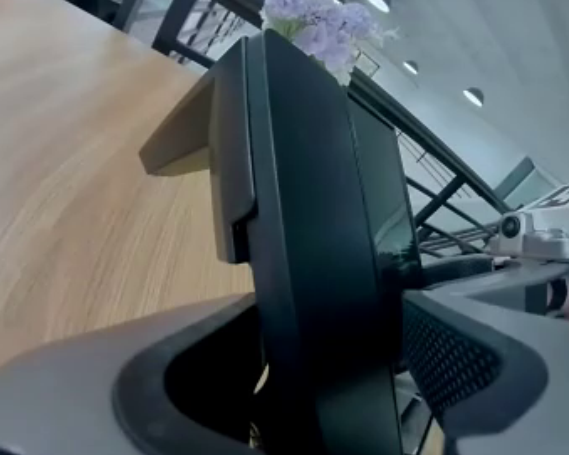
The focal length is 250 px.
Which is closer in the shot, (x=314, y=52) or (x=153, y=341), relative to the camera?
(x=153, y=341)

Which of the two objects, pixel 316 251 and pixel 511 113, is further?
pixel 511 113

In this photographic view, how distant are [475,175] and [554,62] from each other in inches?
154.41

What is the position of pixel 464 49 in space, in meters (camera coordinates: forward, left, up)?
(3.366, -3.463, 3.410)

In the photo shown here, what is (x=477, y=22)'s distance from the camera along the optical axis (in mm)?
2532

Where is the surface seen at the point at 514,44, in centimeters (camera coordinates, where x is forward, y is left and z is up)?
(236.1, -370.3, 286.3)

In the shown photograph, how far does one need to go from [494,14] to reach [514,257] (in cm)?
477.7

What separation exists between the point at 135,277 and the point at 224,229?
180mm

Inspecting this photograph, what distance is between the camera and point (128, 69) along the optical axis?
16.95 inches

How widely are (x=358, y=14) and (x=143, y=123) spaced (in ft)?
1.173

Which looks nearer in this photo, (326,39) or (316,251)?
(316,251)

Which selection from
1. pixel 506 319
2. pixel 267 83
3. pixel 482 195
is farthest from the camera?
pixel 482 195

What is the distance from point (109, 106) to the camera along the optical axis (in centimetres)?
34.4

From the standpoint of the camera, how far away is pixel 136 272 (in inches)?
9.36

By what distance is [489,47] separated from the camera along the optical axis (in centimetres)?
284.3

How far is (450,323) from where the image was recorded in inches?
3.06

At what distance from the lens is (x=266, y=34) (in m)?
0.089

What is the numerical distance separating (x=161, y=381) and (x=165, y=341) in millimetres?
18

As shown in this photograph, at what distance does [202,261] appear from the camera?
11.37 inches

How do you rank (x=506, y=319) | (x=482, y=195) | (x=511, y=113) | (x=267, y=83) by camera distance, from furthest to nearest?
(x=511, y=113), (x=482, y=195), (x=267, y=83), (x=506, y=319)

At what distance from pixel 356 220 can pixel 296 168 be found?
0.037m

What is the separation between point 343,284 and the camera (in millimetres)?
106

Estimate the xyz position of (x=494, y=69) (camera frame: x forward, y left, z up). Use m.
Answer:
(3.244, -4.054, 2.960)
